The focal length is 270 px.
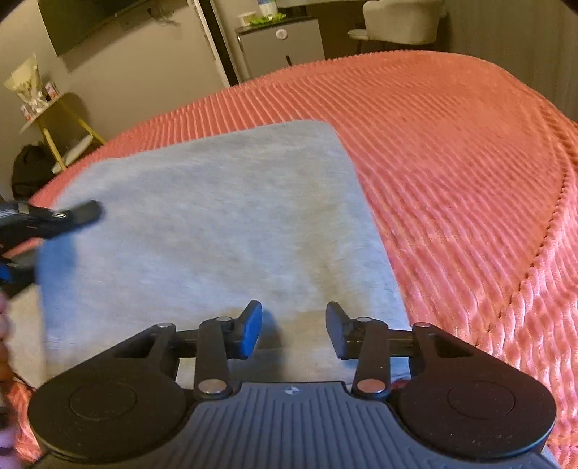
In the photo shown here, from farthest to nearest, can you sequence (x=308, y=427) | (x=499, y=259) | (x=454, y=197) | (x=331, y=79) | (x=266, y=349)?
(x=331, y=79), (x=454, y=197), (x=499, y=259), (x=266, y=349), (x=308, y=427)

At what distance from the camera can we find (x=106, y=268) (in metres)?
0.17

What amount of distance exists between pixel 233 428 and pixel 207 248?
142 millimetres

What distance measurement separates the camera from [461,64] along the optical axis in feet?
1.31

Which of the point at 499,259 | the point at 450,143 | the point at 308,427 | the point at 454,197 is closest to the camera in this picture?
the point at 308,427

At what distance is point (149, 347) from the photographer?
0.08 metres

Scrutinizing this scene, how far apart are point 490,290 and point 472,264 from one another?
0.03m

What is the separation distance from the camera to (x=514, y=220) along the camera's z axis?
7.43 inches

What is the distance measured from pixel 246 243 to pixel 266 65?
1338mm

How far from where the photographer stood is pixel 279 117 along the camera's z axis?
13.88 inches

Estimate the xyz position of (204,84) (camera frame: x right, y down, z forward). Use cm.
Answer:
(-57.7, -107.6, 147.5)

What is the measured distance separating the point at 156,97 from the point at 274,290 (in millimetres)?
1872

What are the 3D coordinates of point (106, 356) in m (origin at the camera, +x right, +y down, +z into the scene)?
(-0.054, 0.032, 0.060)

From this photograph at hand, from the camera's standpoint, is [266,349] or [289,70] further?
[289,70]

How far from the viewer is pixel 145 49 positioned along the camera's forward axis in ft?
3.82

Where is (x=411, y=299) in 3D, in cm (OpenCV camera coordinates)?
(8.5, 3.7, 17.5)

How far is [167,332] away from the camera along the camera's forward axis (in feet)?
0.27

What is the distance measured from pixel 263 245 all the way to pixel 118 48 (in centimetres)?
189.1

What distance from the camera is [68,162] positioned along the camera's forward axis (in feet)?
3.92

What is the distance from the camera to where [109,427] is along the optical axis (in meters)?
0.04

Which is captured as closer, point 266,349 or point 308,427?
point 308,427

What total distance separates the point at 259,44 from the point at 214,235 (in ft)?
4.32

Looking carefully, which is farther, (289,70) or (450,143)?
(289,70)
